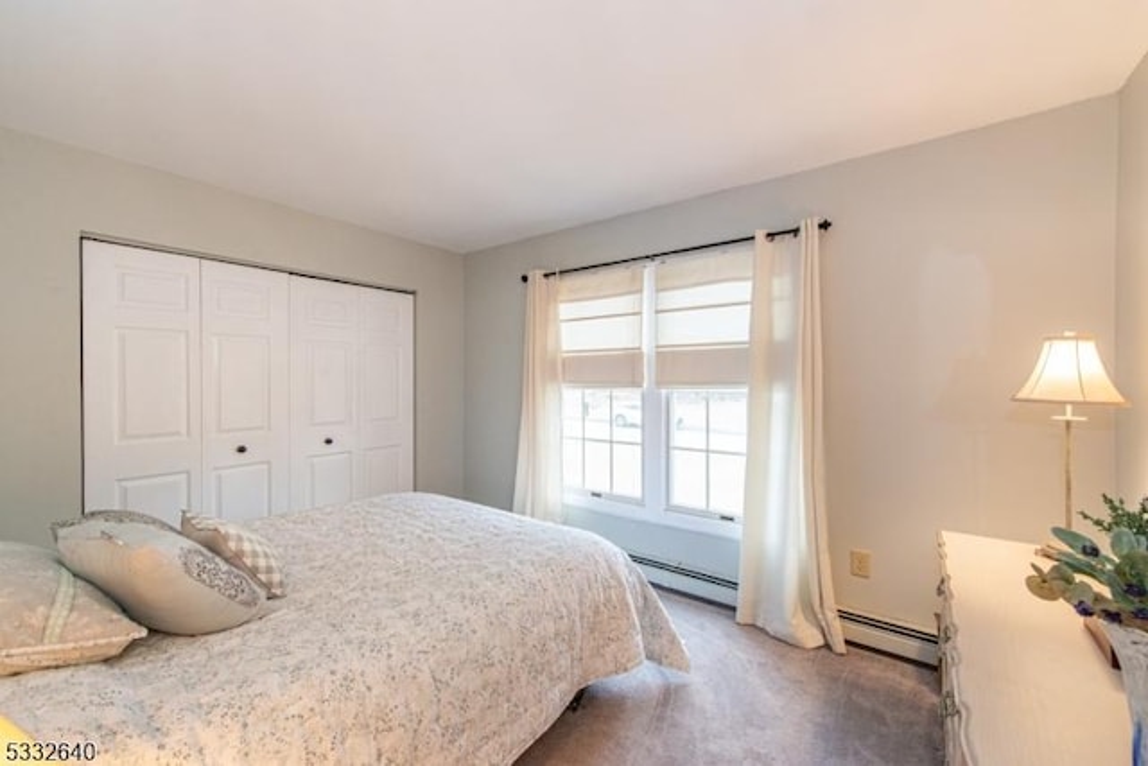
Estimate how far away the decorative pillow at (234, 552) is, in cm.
147.1
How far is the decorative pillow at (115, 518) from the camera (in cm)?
144.6
